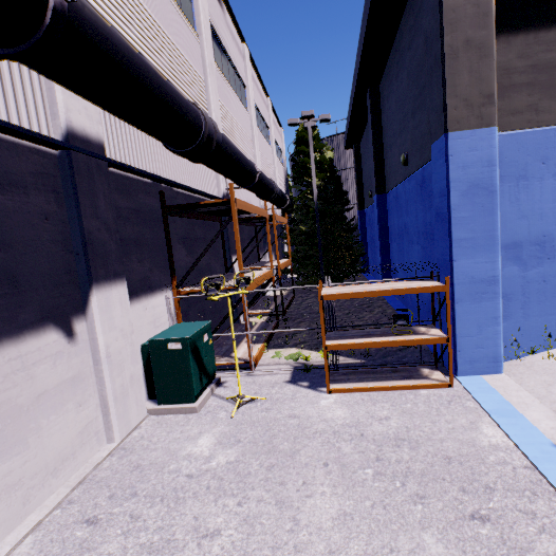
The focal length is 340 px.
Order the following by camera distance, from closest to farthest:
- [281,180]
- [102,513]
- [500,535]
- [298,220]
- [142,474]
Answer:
[500,535]
[102,513]
[142,474]
[298,220]
[281,180]

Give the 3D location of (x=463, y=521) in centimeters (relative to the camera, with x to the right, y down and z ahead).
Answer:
(207, 272, 363)

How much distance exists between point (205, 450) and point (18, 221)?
437cm

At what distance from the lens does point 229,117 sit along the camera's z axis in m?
16.1

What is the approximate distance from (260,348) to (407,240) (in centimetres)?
699

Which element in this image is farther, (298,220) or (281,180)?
(281,180)

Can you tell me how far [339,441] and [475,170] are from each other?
5.69m

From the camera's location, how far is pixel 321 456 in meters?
5.07

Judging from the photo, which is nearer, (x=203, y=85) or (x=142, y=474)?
(x=142, y=474)

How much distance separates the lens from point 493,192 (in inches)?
256

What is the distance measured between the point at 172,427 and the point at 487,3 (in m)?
9.90

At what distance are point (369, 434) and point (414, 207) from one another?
8.16 metres

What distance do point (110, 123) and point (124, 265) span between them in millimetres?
2880

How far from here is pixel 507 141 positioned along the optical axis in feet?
22.3

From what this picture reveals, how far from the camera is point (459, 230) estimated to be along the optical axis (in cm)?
668

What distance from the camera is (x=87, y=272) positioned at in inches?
227

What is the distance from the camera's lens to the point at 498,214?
6543 mm

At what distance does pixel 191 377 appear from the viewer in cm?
695

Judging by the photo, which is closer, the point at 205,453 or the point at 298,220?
the point at 205,453

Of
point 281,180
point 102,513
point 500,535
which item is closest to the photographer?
point 500,535

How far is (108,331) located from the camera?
6081 millimetres

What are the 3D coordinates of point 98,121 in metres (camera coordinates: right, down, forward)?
(-3.22, -2.83, 6.34)

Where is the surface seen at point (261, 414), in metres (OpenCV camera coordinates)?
(-0.30, 2.65, 6.54)
